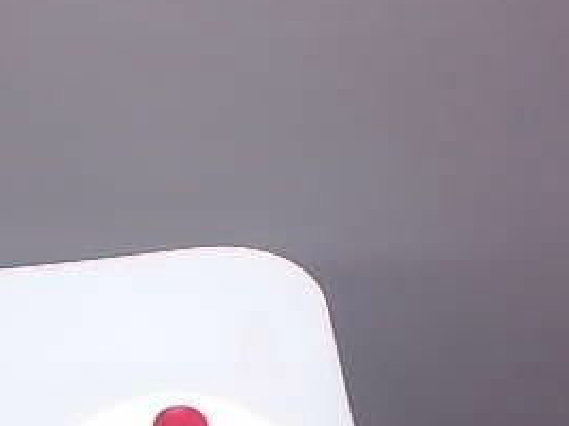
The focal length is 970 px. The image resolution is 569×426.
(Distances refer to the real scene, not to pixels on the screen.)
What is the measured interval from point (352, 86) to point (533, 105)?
0.142 meters

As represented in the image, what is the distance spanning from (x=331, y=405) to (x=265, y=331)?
0.053 meters

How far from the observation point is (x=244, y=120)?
78.1cm

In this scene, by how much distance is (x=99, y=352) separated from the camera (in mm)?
421

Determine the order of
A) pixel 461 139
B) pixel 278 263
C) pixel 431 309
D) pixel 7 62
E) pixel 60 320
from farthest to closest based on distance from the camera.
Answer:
pixel 431 309 > pixel 461 139 > pixel 7 62 > pixel 278 263 > pixel 60 320

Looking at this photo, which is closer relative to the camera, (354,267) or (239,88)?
(239,88)

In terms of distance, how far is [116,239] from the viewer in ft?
2.744

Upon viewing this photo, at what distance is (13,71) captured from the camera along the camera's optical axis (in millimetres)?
737

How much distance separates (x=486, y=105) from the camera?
0.796 metres

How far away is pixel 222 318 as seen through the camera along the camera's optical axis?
0.446m

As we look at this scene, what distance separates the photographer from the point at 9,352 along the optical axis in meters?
0.418

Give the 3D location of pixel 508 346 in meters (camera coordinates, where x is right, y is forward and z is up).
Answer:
(0.208, 0.943, -0.126)

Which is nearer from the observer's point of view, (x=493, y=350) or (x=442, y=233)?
(x=442, y=233)

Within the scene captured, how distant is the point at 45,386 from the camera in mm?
402

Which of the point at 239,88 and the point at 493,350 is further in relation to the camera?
the point at 493,350

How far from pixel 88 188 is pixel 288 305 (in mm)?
388

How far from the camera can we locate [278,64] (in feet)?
2.489

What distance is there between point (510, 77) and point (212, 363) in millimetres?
448

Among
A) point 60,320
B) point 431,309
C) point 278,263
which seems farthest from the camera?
point 431,309

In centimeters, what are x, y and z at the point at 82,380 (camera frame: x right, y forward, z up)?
(-8.6, 40.6, -7.2)

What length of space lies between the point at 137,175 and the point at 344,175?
0.171m

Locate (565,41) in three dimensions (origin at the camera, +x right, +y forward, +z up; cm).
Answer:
(20.5, 77.3, 12.5)

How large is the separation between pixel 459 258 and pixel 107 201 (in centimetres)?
31.1
